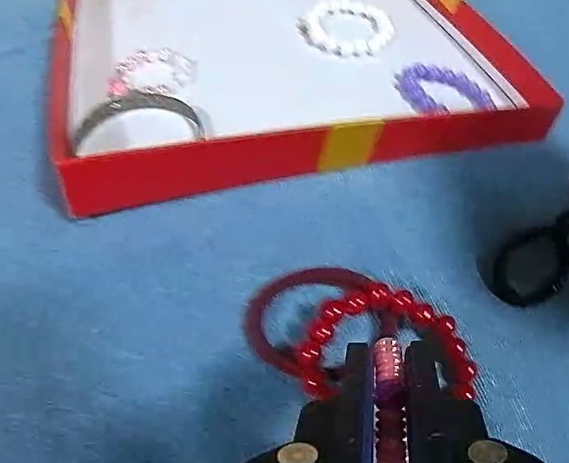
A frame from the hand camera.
camera range to the red tray seen at (x=215, y=178):
212 millimeters
lens-to-spot at (x=275, y=212) distance:
215 millimeters
farthest of the spot at (x=121, y=309) and the spot at (x=418, y=62):
the spot at (x=418, y=62)
the spot at (x=165, y=173) z distance from camera:
201 millimeters
distance from camera to the spot at (x=17, y=79):
262 millimeters
lens-to-spot at (x=407, y=152) distance:
238 millimeters
camera-to-spot at (x=332, y=31) distance:
311 millimeters
point-to-point distance the red tray seen at (x=215, y=178)–the spot at (x=165, y=173):
22 millimeters
